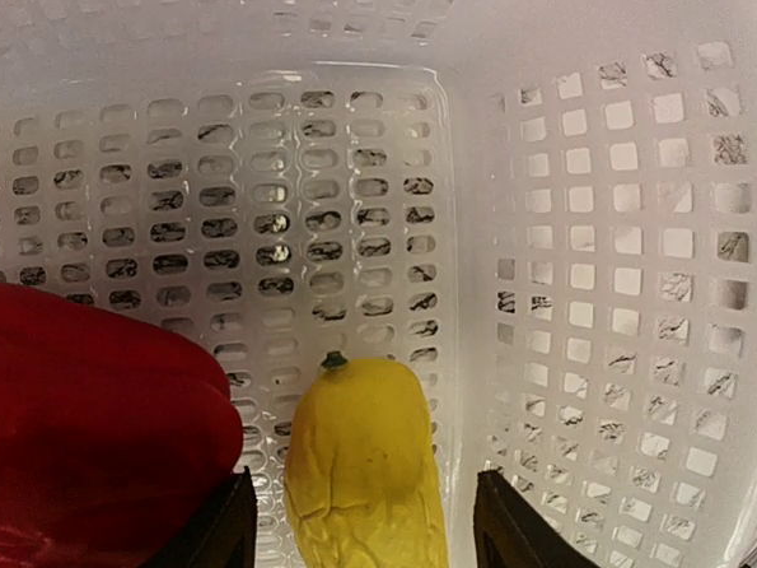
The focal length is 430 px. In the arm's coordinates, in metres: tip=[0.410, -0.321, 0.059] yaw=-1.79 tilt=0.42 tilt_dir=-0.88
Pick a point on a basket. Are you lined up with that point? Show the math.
Basket: at (472, 170)
Where the gripper would land: (362, 490)
Error right in the picture ≈ 0.049 m
Error up in the picture ≈ 0.081 m
Picture right, in the arm's axes = (cos(yaw), sin(yaw)) = (cos(-1.79), sin(-1.79)) = (-0.217, -0.976)
Picture up, in the arm's axes = (-sin(yaw), cos(yaw)) = (0.976, -0.217)
Move = error right × picture right + error up × picture up = 0.049 × (-0.217, -0.976) + 0.081 × (0.976, -0.217) = (0.068, -0.065) m
Goal = tip + move = (0.410, -0.321) + (0.068, -0.065) = (0.478, -0.386) m
Distance to move = √(0.068² + (-0.065)²) = 0.094 m
Lined up (within 0.02 m)? 0.094 ≥ 0.02, so no
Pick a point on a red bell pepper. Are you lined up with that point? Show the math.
Red bell pepper: at (93, 424)
Where the gripper would land: (362, 490)
Error right in the picture ≈ -0.056 m
Error up in the picture ≈ 0.026 m
Picture right, in the arm's axes = (cos(yaw), sin(yaw)) = (cos(-1.79), sin(-1.79)) = (-0.217, -0.976)
Picture up, in the arm's axes = (-sin(yaw), cos(yaw)) = (0.976, -0.217)
Move = error right × picture right + error up × picture up = -0.056 × (-0.217, -0.976) + 0.026 × (0.976, -0.217) = (0.038, 0.049) m
Goal = tip + move = (0.410, -0.321) + (0.038, 0.049) = (0.448, -0.272) m
Distance to move = √(0.038² + 0.049²) = 0.062 m
Lined up (within 0.02 m)? 0.062 ≥ 0.02, so no
